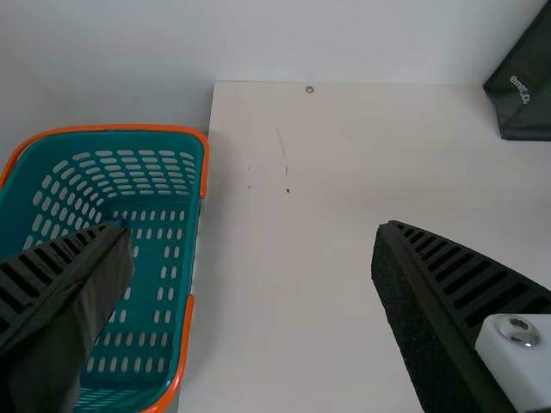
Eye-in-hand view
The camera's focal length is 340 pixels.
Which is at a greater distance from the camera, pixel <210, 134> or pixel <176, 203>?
pixel <176, 203>
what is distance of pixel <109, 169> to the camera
563 mm
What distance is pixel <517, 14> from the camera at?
490 mm
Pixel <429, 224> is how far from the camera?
477 mm
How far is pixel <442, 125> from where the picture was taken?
555 mm
